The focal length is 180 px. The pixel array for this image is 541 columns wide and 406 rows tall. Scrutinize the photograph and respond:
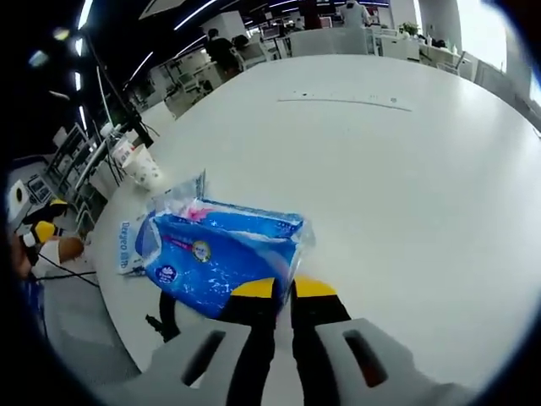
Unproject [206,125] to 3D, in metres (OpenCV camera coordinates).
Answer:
(-0.187, -0.188, 0.409)

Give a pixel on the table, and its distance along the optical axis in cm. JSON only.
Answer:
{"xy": [406, 194], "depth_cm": 15.8}

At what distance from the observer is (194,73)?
3.285m

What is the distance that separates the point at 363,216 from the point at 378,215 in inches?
0.64

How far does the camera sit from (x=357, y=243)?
0.147 meters

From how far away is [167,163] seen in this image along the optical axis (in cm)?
35.3

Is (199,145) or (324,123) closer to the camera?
(324,123)

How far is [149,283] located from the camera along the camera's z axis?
0.175 metres

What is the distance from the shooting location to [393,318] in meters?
0.097

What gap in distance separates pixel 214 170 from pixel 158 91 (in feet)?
16.908

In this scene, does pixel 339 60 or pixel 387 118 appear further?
pixel 339 60

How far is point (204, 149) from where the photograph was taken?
329 millimetres

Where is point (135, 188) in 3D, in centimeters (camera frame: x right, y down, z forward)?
(-36.7, -2.5, 34.9)

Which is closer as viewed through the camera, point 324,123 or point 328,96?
point 324,123

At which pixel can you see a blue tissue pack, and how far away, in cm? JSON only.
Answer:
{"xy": [222, 255], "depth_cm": 11.9}

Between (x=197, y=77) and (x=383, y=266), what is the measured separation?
4.975 metres

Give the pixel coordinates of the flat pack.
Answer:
(124, 245)

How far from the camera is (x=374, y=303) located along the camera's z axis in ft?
0.364

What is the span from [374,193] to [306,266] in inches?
4.10

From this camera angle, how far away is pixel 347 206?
172 mm
